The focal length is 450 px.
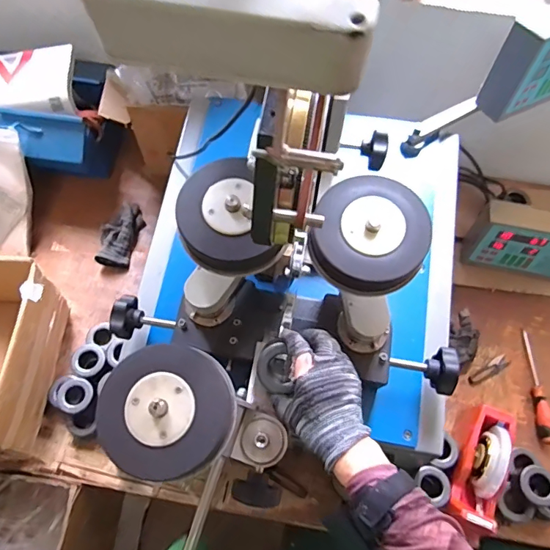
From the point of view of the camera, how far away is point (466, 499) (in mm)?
729

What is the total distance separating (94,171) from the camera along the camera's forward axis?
973 millimetres

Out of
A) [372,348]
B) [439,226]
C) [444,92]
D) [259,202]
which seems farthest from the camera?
[444,92]

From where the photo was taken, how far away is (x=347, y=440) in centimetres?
44.9

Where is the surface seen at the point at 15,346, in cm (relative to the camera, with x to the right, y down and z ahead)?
(-41.1, 11.4, 70.7)

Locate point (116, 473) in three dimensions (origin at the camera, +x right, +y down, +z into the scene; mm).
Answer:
(-276, 347, 778)

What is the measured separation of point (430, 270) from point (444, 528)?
16.89 inches

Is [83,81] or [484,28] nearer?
[484,28]

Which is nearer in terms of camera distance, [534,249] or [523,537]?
[523,537]

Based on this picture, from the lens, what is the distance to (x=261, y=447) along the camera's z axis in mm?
522

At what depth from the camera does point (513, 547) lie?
1.294 metres

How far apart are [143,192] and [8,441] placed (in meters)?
0.602

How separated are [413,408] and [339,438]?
0.851ft

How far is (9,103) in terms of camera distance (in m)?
0.932

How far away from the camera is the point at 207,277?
0.594 metres

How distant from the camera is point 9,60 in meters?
0.946

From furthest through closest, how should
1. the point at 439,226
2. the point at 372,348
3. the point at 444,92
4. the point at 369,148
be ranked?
the point at 444,92
the point at 439,226
the point at 369,148
the point at 372,348

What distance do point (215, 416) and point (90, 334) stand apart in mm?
510

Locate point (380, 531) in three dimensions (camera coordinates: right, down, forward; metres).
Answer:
(0.095, 0.230, 0.403)

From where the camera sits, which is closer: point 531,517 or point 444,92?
point 531,517

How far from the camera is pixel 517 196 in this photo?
0.990m

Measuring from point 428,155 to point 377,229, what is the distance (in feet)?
1.213

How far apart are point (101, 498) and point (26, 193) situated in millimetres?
637
